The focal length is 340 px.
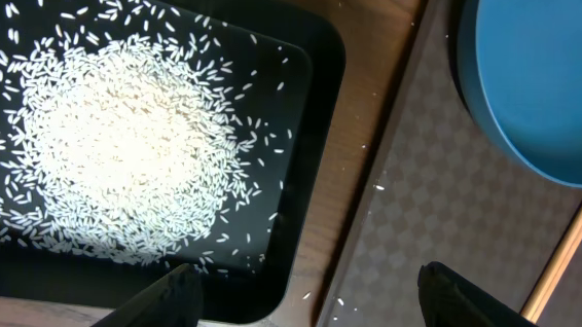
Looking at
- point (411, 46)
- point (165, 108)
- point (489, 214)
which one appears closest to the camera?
point (165, 108)

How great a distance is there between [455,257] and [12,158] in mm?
315

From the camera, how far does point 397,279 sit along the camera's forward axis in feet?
0.85

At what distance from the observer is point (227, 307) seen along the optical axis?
21.1 centimetres

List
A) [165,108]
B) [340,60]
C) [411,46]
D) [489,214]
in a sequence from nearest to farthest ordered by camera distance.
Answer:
[340,60], [165,108], [411,46], [489,214]

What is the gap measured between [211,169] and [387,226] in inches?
5.37

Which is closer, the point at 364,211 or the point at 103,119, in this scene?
the point at 103,119

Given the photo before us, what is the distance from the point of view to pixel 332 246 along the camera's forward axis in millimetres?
249

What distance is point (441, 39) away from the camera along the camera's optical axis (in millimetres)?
242

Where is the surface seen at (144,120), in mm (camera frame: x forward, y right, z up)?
(214, -92, 27)

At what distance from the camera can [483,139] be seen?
257 millimetres

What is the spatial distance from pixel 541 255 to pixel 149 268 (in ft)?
1.05

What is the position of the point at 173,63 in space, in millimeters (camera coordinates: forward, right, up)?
(213, -74, 63)

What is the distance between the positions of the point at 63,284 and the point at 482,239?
301mm

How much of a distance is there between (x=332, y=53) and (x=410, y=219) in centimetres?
13.9

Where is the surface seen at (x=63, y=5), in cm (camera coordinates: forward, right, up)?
(20.0, -13.2, 9.2)

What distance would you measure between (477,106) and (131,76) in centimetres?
22.5

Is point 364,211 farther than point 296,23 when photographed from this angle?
Yes

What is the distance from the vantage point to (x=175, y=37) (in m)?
0.21

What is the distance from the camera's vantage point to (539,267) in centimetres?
28.2

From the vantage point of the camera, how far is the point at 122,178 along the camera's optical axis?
0.22 metres

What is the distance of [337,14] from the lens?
0.754ft
